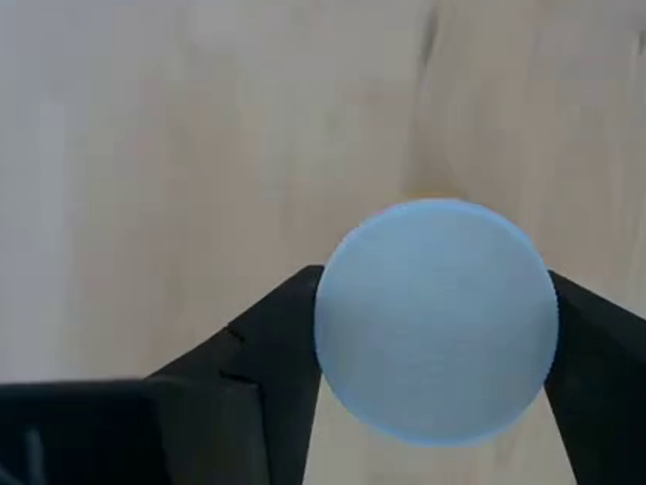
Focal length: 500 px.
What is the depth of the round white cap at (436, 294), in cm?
9.0
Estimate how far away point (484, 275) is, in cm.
8.7
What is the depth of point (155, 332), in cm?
21.6
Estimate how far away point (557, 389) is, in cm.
9.3
